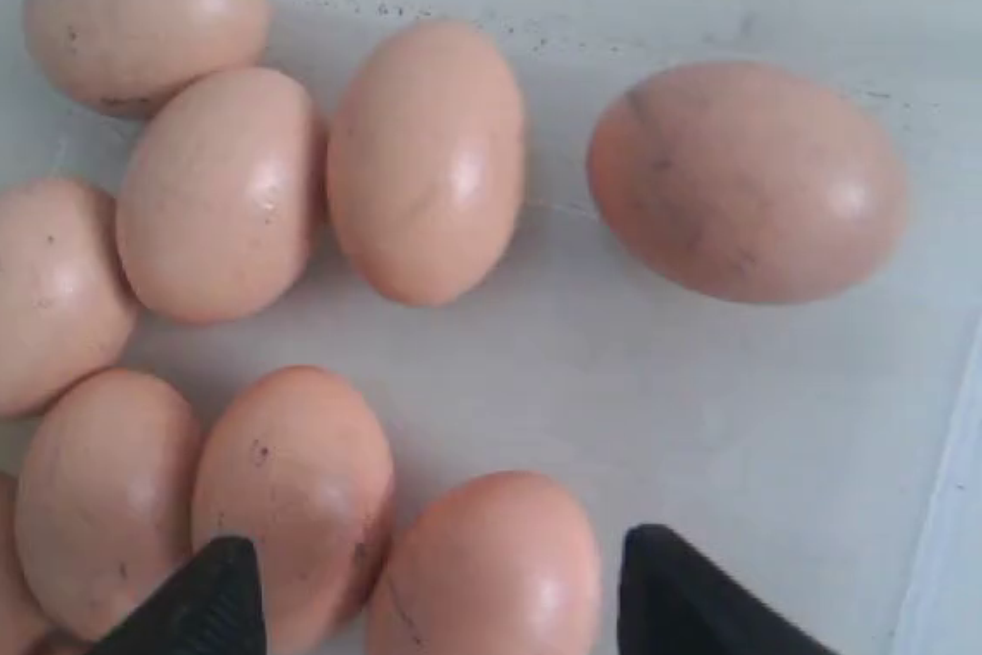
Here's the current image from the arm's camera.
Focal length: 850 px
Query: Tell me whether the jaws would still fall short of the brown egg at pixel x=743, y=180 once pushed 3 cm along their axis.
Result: Yes
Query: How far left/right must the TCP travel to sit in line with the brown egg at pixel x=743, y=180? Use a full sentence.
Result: In the left-right direction, the brown egg at pixel x=743, y=180 is displaced from the claw by 5.3 cm right.
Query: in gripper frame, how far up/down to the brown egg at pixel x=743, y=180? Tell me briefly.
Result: Shift 5.1 cm up.
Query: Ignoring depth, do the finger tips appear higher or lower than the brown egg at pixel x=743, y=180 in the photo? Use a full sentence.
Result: In the photo, the finger tips appear lower than the brown egg at pixel x=743, y=180.
